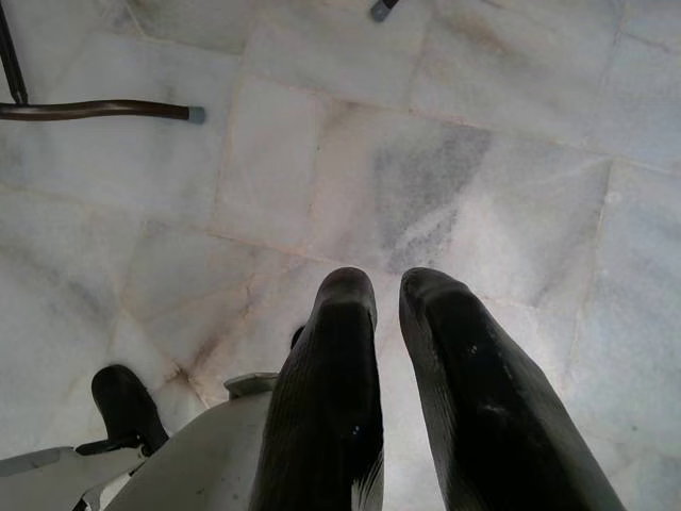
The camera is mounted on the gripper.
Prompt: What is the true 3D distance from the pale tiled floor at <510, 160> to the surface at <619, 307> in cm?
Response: 27 centimetres

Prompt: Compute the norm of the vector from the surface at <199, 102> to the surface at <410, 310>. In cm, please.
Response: 72 centimetres

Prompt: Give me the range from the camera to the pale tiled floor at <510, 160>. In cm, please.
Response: 67 centimetres

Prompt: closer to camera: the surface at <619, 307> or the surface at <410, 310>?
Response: the surface at <410, 310>

